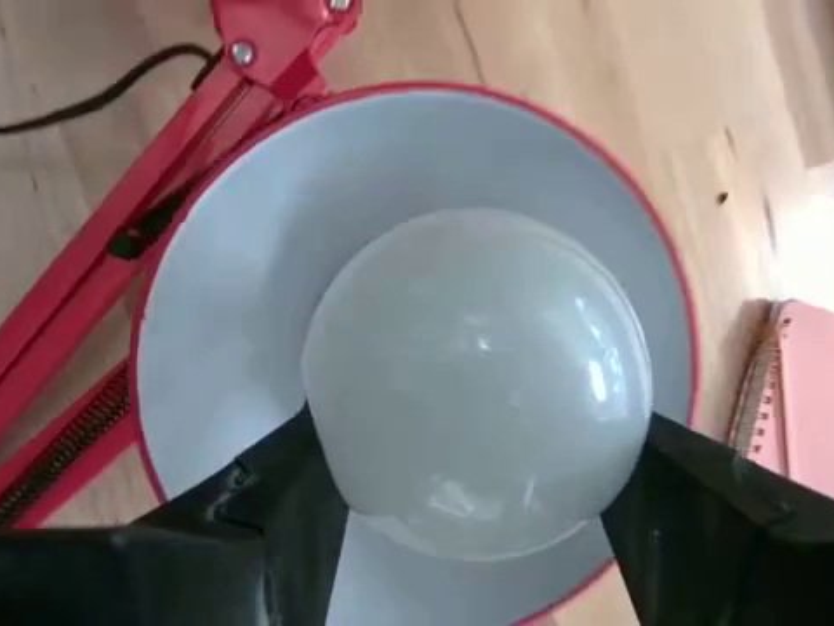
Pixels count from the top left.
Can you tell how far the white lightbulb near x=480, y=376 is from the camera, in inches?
3.0
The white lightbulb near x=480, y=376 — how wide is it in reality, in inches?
2.0
